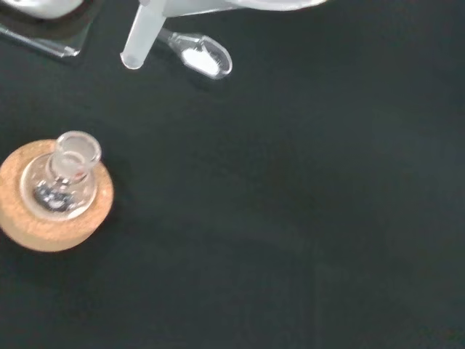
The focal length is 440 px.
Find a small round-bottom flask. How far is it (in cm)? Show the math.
Location: (57, 185)
Edges: (42, 154), (90, 203)
Size in the image = √((90 - 42)² + (203 - 154)²) = 69 px
True size ≈ 4.7 cm
Depth = focal length × true size / size in the image = 440 × 4.7 / 69 = 30.0 cm
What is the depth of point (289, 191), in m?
0.47
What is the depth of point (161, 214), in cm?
38.6
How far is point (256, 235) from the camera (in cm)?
42.8
